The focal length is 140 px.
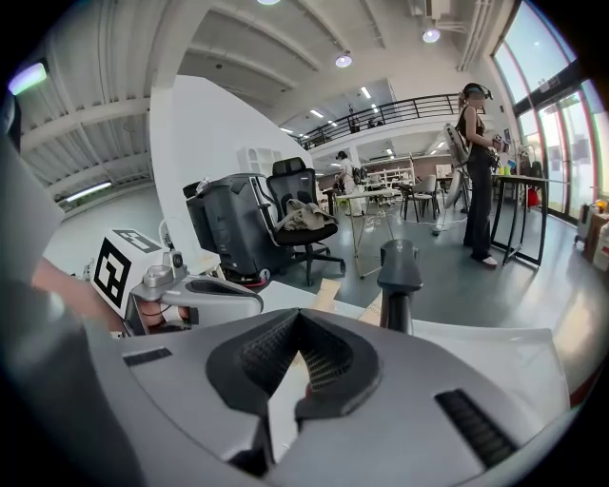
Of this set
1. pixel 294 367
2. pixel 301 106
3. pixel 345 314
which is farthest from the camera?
pixel 301 106

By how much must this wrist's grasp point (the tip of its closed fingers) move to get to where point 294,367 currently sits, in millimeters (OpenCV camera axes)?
(-2, 165, 91)

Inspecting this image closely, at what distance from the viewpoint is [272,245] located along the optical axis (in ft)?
4.774

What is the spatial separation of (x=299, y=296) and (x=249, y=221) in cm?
105.5

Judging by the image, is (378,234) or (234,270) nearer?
(234,270)

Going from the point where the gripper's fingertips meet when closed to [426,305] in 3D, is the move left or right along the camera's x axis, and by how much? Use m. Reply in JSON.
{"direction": "right", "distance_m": 0.782}

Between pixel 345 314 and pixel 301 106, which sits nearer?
pixel 345 314

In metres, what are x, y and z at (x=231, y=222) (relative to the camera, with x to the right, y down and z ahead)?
(-0.606, -0.154, 1.206)

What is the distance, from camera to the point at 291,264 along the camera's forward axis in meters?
1.599

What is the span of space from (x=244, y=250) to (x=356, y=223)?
2255 mm

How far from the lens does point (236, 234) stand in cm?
122.9

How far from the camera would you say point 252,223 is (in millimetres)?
1286

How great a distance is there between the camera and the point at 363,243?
176.4 cm

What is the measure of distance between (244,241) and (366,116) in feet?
21.152

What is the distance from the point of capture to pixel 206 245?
1.512 m

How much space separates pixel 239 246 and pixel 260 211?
15.22 inches

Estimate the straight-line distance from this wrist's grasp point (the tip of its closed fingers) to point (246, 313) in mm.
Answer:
64

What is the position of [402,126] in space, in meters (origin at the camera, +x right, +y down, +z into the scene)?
(3.467, -3.825, 3.485)

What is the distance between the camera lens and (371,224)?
8.106 feet

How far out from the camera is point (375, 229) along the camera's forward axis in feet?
7.104

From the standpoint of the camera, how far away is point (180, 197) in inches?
43.98

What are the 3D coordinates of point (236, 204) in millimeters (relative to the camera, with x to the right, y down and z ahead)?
(-550, -307, 1172)

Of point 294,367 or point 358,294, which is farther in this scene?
point 358,294

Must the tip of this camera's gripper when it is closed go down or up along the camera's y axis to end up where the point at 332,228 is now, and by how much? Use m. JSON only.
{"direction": "up", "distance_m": 0.137}

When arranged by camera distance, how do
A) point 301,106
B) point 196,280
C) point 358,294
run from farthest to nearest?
1. point 301,106
2. point 358,294
3. point 196,280

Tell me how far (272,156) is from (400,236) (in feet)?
9.406

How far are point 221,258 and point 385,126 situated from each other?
6108 millimetres
